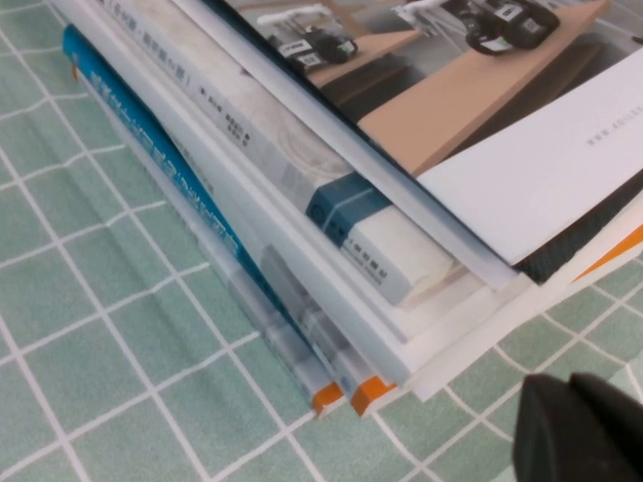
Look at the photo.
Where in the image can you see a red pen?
Not in this picture

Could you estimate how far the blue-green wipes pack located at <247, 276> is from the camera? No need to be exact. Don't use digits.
Not visible

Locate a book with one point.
<299, 251>

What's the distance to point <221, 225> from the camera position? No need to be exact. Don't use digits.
Twenty-eight centimetres

